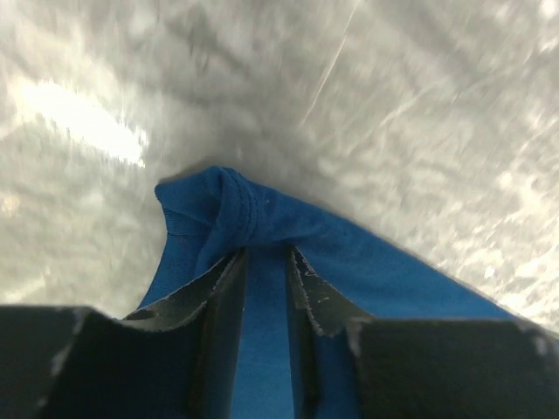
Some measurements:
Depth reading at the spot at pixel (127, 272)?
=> 14.6 cm
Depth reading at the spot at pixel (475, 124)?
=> 14.6 cm
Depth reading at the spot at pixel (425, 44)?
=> 12.6 cm
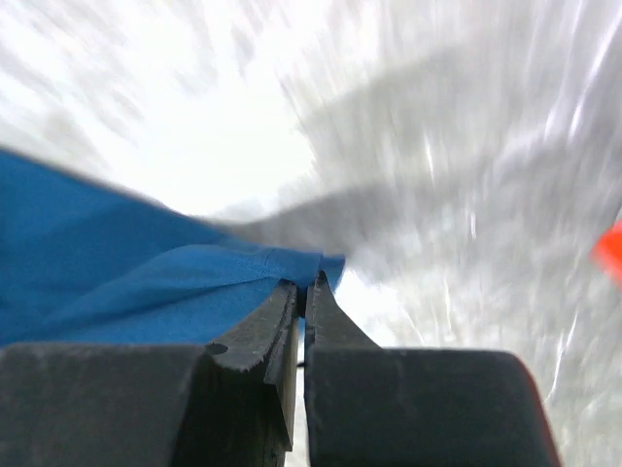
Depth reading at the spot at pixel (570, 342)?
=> 27.9 cm
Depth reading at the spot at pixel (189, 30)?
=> 27.5 cm
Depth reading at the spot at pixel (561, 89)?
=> 24.2 cm
